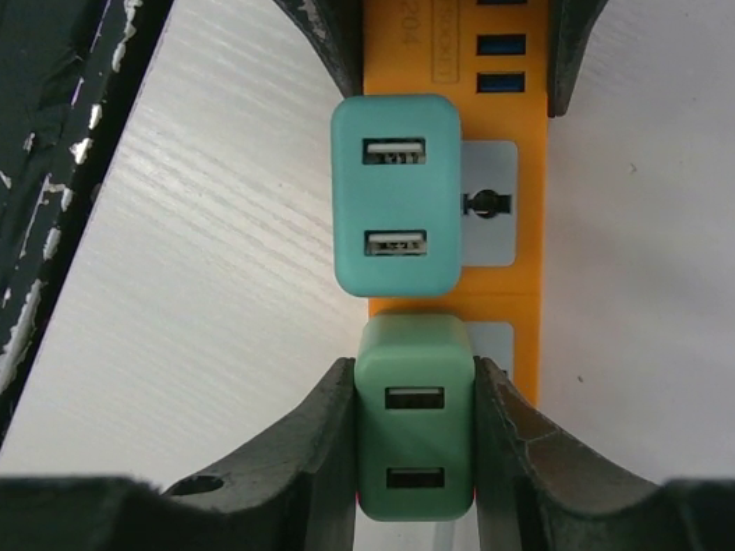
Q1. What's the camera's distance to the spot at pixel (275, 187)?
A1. 7.9 inches

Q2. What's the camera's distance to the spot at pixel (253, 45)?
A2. 7.7 inches

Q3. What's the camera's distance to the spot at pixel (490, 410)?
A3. 4.2 inches

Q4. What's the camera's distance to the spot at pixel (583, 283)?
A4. 7.5 inches

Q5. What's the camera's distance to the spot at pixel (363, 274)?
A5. 4.8 inches

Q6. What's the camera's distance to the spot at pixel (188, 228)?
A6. 8.2 inches

